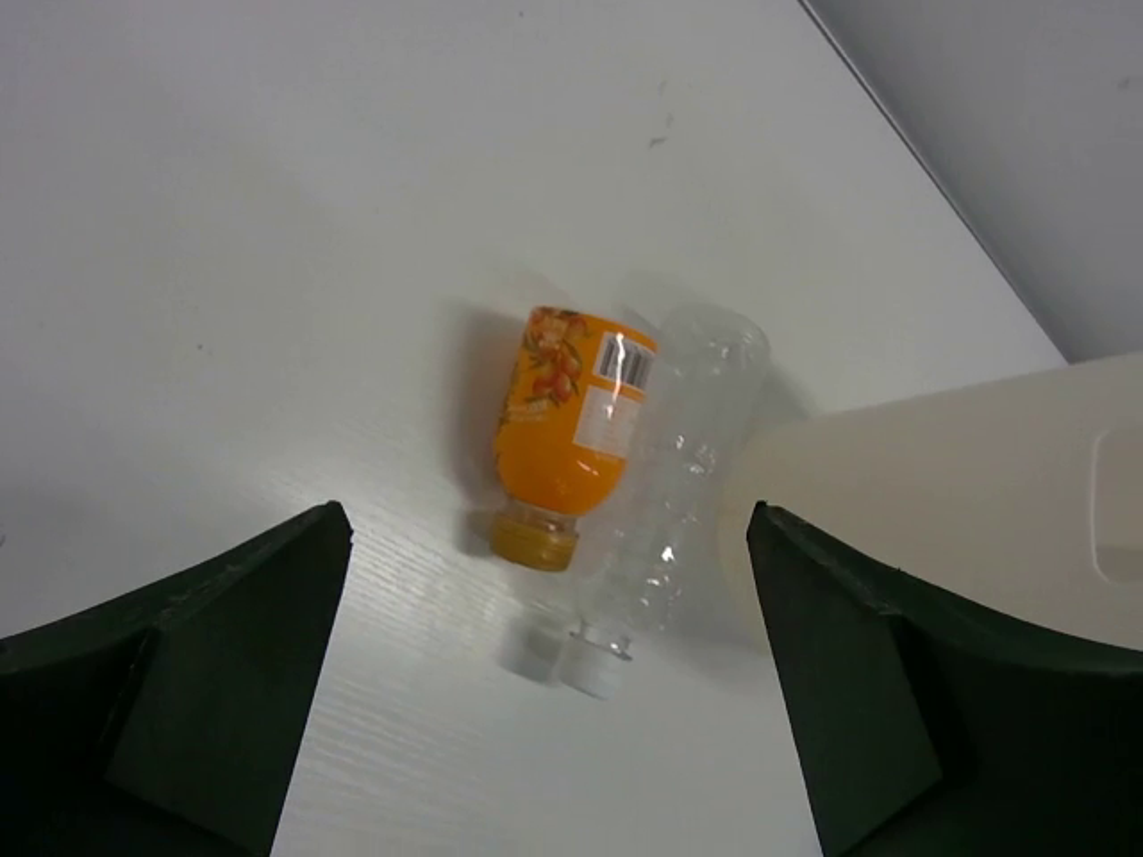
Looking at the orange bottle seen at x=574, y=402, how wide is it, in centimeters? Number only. 5.7
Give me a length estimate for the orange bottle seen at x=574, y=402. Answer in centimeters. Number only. 11.3
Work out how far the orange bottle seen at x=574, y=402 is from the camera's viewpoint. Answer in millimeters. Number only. 298
